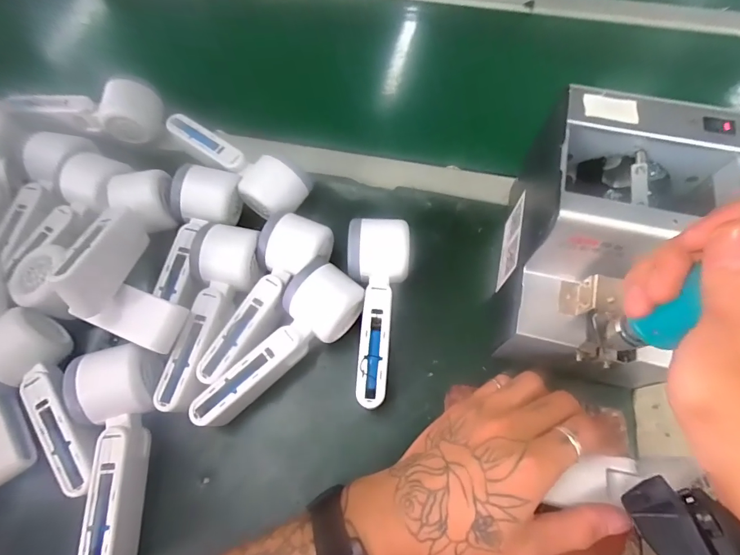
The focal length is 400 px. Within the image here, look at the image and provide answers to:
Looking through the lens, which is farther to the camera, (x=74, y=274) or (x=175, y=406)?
(x=175, y=406)

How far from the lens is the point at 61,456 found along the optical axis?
298mm

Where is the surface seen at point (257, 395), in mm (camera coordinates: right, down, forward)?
(-96, 101, 341)

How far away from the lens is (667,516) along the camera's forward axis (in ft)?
0.702

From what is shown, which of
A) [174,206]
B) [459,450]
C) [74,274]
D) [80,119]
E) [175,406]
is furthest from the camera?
[80,119]

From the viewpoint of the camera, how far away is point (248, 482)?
1.085 feet

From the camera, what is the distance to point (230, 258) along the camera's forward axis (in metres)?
0.377

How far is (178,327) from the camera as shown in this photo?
0.329 meters

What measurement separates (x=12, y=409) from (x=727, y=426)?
472 millimetres

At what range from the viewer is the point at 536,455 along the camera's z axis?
0.231m

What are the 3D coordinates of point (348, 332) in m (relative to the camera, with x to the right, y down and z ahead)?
(-0.020, 0.050, 0.367)

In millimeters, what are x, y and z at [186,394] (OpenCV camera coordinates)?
(-148, 95, 322)

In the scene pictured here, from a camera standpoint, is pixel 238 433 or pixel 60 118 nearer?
pixel 238 433

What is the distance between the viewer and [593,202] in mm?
252

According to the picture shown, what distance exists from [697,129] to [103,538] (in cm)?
49.4

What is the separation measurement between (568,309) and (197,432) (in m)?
0.311

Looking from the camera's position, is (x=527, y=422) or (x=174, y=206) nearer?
(x=527, y=422)

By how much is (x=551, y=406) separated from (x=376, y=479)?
0.127 m

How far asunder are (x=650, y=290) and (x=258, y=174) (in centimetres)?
32.0

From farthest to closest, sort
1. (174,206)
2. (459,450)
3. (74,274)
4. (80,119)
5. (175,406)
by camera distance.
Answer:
(80,119) > (174,206) > (175,406) > (74,274) > (459,450)

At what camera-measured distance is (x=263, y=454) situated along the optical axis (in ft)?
1.116

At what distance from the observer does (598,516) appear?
0.788 ft

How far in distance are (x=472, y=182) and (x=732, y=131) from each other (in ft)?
0.694
